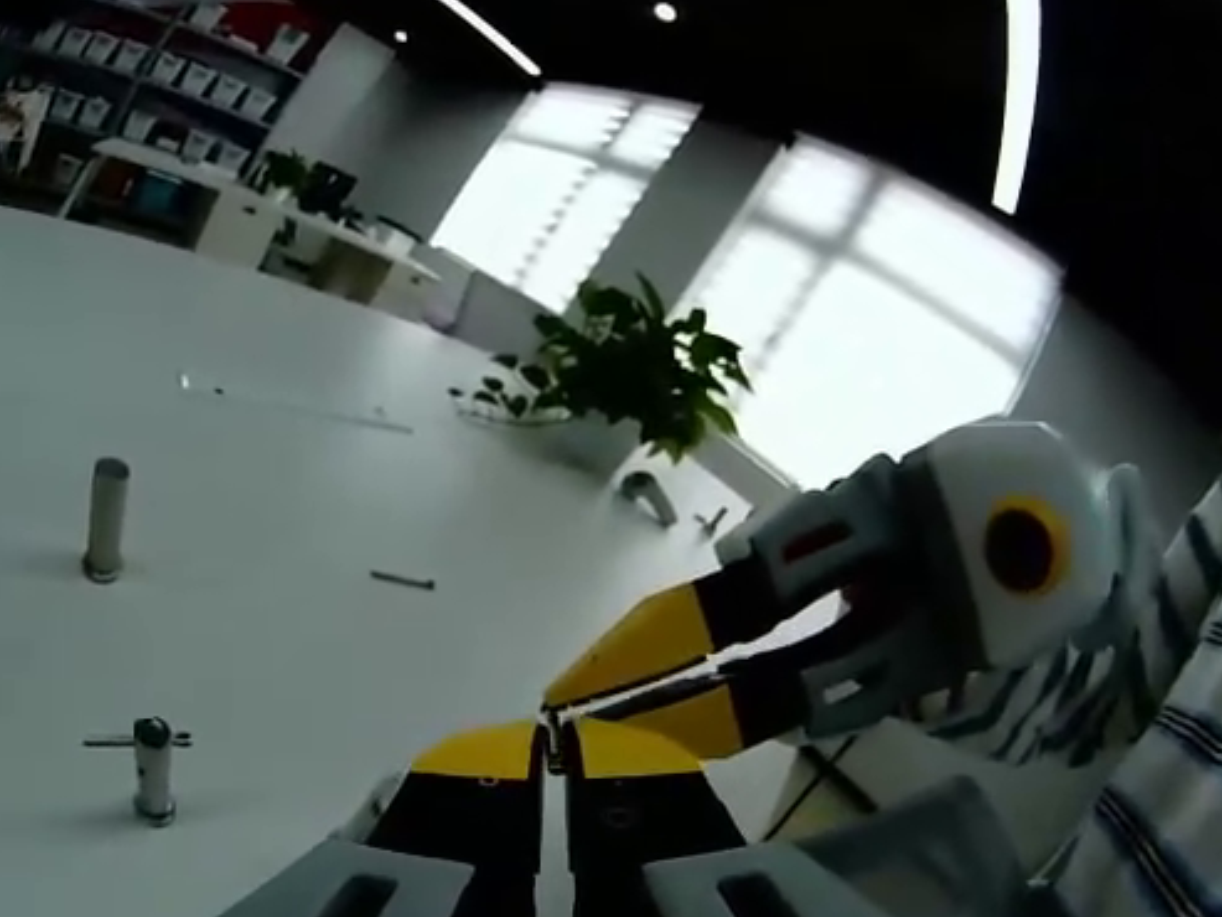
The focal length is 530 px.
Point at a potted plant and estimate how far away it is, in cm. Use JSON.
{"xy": [655, 375], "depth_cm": 91.1}
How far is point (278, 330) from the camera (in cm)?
67.1
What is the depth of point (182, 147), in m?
2.971
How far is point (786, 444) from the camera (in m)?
2.375
